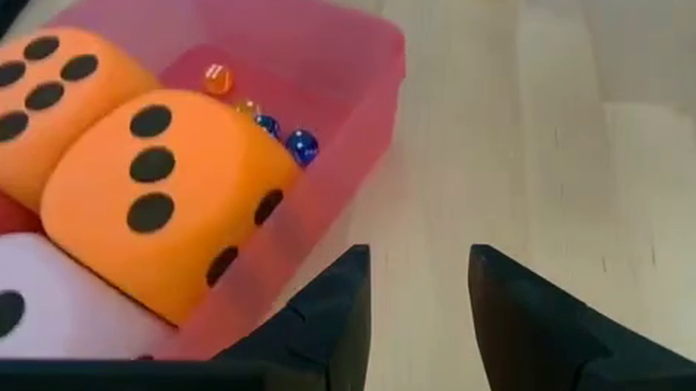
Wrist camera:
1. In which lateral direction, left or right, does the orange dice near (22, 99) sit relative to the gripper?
Left, no doubt.
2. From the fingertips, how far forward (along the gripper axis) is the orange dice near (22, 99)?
It's 108 mm.
